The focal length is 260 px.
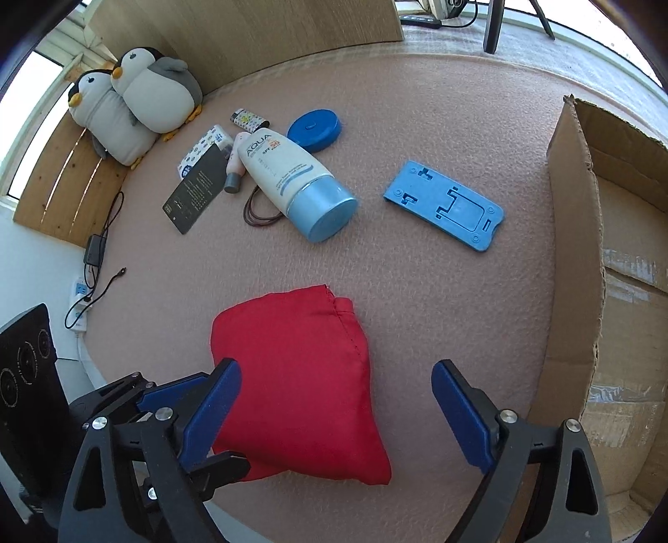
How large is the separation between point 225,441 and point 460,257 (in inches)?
7.27

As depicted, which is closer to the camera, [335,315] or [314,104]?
[335,315]

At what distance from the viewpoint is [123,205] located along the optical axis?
0.379m

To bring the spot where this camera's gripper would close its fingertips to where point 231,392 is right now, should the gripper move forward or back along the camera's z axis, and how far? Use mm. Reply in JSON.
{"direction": "back", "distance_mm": 29}

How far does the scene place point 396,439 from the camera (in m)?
0.136

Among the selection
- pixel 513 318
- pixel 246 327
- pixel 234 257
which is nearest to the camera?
pixel 513 318

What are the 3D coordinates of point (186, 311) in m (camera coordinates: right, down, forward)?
(-0.147, 0.021, 0.224)

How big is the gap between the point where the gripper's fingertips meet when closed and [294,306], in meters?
0.042

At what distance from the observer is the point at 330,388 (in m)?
0.124

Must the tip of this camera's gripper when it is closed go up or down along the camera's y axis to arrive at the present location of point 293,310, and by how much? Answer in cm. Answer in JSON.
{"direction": "up", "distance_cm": 2.5}

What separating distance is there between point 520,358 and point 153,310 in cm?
34.8

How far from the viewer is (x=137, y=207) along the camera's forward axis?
1.099ft

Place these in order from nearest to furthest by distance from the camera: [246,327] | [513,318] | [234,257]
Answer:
[513,318], [246,327], [234,257]

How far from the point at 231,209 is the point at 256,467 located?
0.219 meters

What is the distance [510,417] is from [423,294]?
0.307ft

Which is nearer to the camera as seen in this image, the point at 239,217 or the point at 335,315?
the point at 335,315

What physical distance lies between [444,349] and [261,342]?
0.350 feet

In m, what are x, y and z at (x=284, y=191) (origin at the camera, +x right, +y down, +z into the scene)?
(-0.035, -0.068, 0.167)

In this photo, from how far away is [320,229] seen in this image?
0.165m

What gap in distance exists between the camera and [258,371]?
0.452 feet

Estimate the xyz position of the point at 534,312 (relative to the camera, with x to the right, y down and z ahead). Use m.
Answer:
(0.118, 0.013, 0.120)

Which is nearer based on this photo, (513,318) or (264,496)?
(513,318)

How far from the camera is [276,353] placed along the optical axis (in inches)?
5.44

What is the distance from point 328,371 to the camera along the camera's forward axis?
0.417 feet

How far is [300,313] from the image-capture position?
146mm

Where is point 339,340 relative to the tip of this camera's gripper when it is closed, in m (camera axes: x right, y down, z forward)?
(0.001, -0.010, 0.005)

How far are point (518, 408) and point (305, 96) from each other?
0.341 metres
